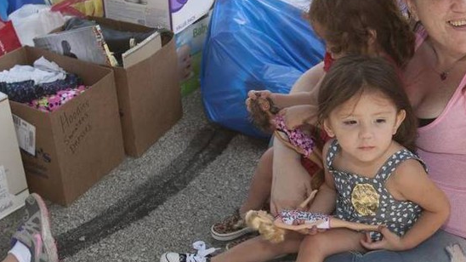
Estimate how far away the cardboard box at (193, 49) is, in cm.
341.0
